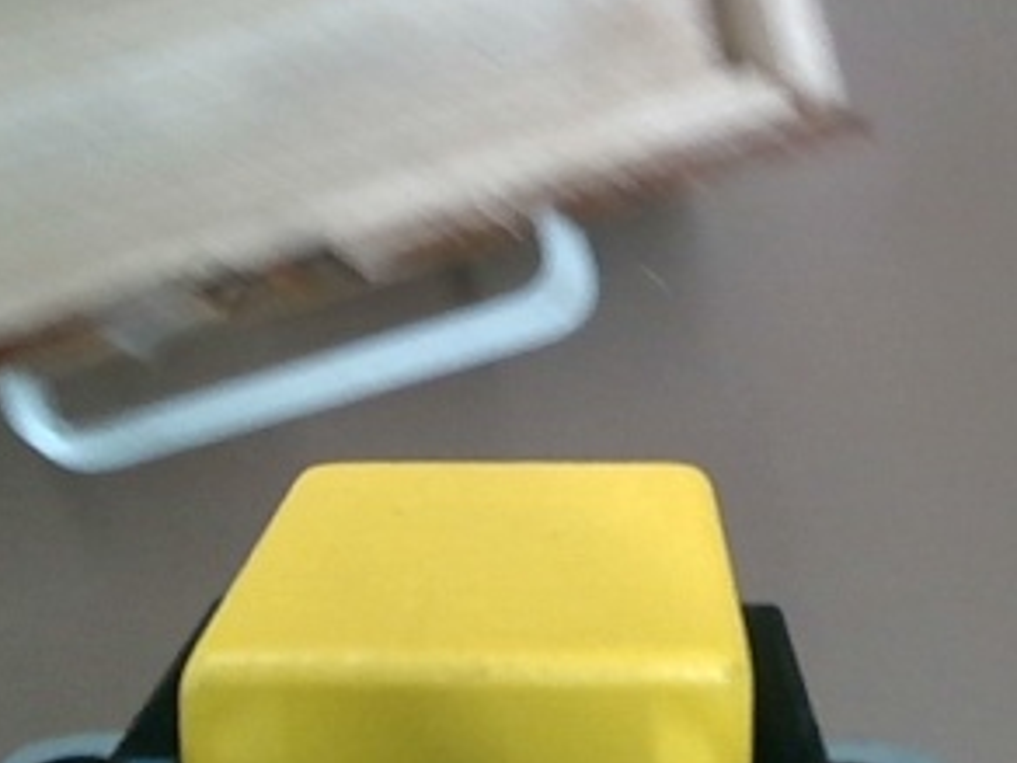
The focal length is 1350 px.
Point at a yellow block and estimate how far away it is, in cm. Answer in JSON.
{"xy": [464, 684], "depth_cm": 11.4}
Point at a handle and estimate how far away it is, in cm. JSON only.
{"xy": [552, 304], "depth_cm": 42.5}
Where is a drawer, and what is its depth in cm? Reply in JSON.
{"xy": [350, 5], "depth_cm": 40.9}
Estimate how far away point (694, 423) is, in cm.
55.4
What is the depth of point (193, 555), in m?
0.532
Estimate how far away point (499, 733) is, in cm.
11.4
